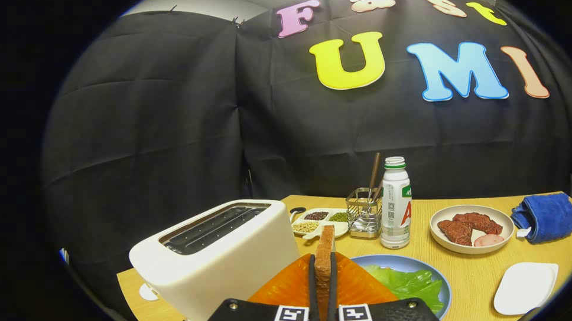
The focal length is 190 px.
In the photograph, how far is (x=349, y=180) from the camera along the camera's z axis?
27.23 inches

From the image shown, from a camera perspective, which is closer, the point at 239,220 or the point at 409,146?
the point at 239,220

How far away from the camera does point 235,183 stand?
3.142 feet

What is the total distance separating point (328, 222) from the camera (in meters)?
0.461

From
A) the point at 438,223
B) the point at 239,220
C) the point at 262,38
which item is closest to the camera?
the point at 239,220

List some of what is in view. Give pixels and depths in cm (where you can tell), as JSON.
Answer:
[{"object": "white bottle", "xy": [396, 203], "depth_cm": 28.7}, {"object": "empty white tray", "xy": [526, 287]}, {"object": "white toaster", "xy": [215, 256], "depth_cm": 13.4}, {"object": "folded blue cloth", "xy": [545, 216]}, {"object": "wooden table", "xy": [473, 318]}, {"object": "leafy greens", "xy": [410, 285], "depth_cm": 17.3}]

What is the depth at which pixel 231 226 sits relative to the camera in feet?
0.648

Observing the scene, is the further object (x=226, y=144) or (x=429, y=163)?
(x=226, y=144)

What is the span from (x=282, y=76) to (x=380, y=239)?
82.9cm

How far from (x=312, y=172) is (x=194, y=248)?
26.33 inches

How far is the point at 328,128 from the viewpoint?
71.5 centimetres

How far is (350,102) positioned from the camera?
25.72 inches

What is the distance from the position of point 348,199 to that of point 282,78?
2.268 ft

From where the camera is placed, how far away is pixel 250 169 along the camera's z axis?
3.297 ft

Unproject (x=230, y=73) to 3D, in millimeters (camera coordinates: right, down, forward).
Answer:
(-339, -558, 932)

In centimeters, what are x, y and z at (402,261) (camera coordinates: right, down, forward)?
(18.4, 19.4, 22.8)

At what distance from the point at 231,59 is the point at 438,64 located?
1.030 meters

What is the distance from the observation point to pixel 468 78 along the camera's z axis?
36.0 centimetres
